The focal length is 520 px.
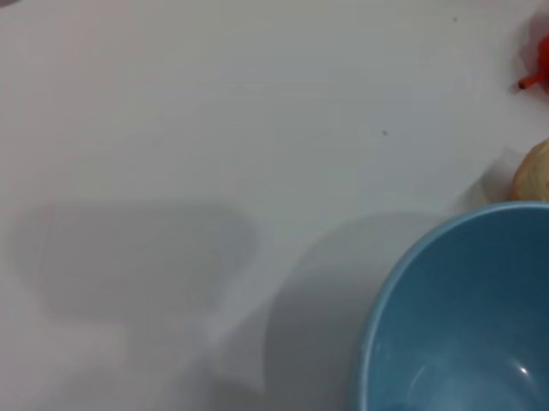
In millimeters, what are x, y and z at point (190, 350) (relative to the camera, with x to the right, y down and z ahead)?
(-33, 60, 219)

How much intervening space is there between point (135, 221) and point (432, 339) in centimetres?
13.8

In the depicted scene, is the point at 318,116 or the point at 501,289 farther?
the point at 318,116

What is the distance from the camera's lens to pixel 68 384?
0.207 m

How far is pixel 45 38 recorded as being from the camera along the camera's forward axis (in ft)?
0.886

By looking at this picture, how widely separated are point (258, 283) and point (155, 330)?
49 mm

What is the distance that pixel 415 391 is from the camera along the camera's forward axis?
0.708 ft

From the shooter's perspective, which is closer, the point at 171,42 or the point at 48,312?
the point at 48,312

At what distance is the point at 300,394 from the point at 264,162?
0.361 feet

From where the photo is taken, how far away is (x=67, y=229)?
0.232 meters

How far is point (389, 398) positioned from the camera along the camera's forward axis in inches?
8.21

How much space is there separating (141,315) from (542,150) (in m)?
0.199

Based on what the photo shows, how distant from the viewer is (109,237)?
0.233 metres

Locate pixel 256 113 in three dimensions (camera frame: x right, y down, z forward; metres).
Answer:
(-0.007, -0.049, 0.271)

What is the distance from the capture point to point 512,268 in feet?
0.675

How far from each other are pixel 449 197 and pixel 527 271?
0.229 ft

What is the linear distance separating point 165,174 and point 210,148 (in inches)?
1.04

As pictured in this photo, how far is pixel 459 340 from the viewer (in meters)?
0.221

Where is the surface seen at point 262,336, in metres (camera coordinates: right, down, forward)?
(-0.003, 0.056, 0.226)

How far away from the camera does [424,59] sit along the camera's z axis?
304 mm

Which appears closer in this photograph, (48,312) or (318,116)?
(48,312)
